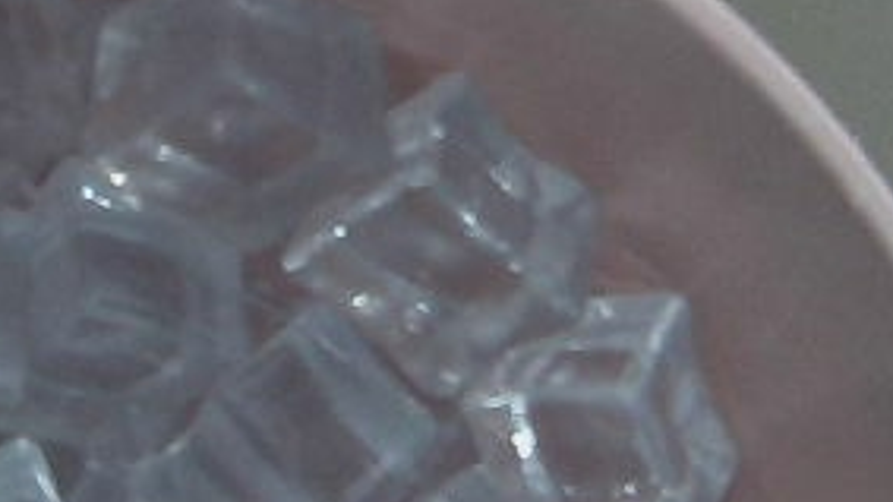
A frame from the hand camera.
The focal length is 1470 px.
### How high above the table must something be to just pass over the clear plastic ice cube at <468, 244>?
7 cm

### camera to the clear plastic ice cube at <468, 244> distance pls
15 cm

